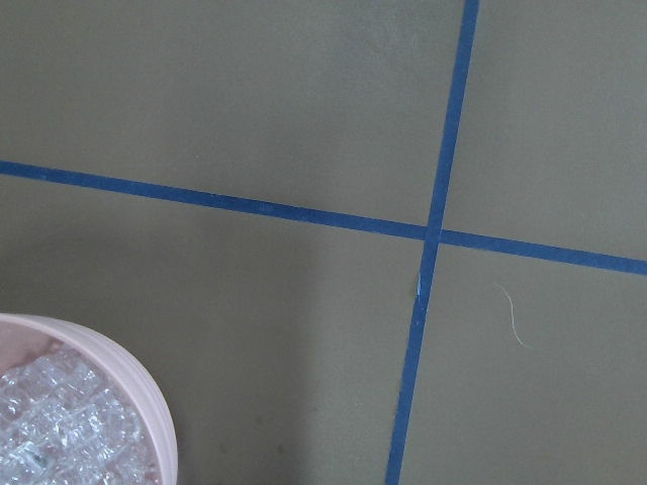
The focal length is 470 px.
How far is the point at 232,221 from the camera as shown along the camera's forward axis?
343mm

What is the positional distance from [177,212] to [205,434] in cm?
16.5

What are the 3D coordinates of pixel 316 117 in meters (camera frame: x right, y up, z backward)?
(-0.006, 0.090, -0.339)

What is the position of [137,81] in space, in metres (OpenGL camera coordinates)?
(-0.138, 0.118, -0.344)

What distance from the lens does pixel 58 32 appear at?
1.137 feet

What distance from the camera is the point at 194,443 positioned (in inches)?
13.59

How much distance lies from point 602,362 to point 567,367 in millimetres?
25

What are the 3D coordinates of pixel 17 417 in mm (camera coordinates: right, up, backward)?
(-198, -114, -300)

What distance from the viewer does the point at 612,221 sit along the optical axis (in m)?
0.332

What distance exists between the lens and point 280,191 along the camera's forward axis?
34.1cm

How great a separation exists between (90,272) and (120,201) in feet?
0.188

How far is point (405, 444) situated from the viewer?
0.339 m

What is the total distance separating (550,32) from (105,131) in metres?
0.330

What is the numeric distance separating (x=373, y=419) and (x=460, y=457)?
0.068 metres

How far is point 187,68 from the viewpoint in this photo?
343mm

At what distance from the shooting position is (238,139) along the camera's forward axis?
0.342m

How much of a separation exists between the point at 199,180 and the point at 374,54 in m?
0.157

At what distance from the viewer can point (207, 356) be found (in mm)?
344
